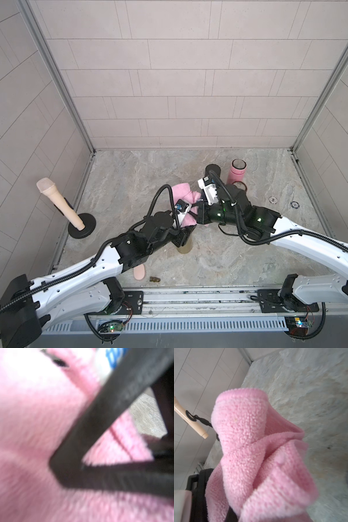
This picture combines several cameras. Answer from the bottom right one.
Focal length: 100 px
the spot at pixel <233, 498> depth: 2 inches.
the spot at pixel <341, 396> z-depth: 13 inches.
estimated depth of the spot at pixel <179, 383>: 17 inches.
